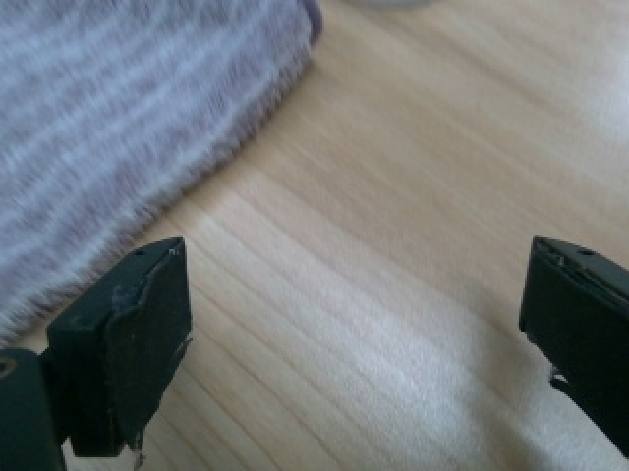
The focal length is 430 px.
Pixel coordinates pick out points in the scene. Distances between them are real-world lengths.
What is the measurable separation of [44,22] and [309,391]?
0.554ft

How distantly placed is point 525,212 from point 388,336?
0.177 feet

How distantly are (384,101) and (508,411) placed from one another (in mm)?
98

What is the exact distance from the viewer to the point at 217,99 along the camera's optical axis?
143 mm

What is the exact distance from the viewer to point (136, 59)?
153 millimetres

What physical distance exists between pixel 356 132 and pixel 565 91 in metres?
0.071

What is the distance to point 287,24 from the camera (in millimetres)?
151

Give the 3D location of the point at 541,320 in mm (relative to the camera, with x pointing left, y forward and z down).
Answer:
(-46, 85, 17)

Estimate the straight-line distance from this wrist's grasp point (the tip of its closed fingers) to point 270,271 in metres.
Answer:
0.022

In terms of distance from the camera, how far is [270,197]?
128 millimetres

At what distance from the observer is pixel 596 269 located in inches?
2.84

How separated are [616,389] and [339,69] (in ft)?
0.402

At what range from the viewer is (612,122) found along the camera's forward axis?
5.27 inches

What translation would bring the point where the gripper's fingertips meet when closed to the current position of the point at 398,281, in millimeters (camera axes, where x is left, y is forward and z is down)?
(-13, 2, 4)

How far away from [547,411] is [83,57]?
183 mm

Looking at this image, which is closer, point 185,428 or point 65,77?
point 185,428

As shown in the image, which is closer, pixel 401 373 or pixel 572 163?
pixel 401 373

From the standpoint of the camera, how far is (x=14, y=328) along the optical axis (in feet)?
0.374

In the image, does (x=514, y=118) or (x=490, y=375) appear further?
(x=514, y=118)

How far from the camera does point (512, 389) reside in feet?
0.331

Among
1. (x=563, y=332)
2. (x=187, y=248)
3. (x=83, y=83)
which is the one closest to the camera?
(x=563, y=332)

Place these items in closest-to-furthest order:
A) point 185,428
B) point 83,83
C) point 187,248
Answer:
1. point 185,428
2. point 187,248
3. point 83,83

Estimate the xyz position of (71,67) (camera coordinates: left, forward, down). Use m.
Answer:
(0.087, 0.153, -0.060)

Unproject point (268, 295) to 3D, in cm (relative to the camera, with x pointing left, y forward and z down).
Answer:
(1.2, 11.5, 1.6)

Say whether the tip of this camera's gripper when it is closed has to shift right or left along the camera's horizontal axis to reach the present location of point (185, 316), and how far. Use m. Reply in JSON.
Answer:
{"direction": "left", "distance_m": 0.037}

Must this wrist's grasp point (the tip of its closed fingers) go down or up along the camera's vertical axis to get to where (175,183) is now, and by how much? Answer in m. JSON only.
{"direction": "up", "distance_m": 0.024}

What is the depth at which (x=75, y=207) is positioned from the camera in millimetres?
128
